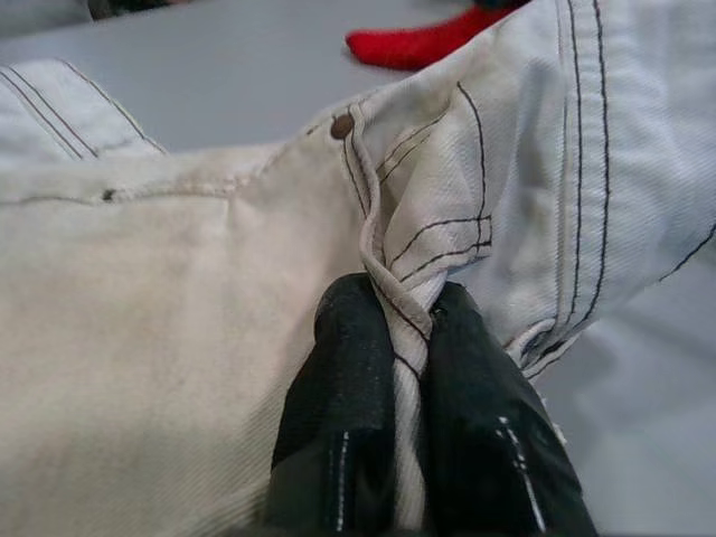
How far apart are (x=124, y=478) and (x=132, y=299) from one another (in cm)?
4.6

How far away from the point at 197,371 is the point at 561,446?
0.073 meters

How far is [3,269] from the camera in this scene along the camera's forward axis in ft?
0.413

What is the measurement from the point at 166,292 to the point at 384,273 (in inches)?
2.50

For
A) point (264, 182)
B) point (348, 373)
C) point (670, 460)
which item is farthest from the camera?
point (264, 182)

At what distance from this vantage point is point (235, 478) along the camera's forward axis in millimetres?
82

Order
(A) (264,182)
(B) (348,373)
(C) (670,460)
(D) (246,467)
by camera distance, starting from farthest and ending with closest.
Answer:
(A) (264,182)
(C) (670,460)
(D) (246,467)
(B) (348,373)

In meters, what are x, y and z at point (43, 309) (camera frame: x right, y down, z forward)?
(-0.081, 0.010, 0.116)

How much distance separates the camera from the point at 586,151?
9.5cm

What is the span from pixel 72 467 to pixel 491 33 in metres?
0.130

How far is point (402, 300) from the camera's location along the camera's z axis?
3.04 inches

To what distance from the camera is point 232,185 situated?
145mm

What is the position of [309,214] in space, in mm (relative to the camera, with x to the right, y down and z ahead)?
(-14, -15, 123)

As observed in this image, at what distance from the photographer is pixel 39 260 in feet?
0.420

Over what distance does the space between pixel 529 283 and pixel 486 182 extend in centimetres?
2.2

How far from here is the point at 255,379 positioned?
3.76 inches

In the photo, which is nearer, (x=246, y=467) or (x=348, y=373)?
(x=348, y=373)

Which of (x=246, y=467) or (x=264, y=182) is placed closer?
(x=246, y=467)

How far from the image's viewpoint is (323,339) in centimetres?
6.9

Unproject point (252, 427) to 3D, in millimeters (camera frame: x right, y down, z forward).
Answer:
(-21, 31, 88)

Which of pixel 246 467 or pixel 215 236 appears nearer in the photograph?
pixel 246 467

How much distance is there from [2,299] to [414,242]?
0.359 ft

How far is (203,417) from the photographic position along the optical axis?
0.091m
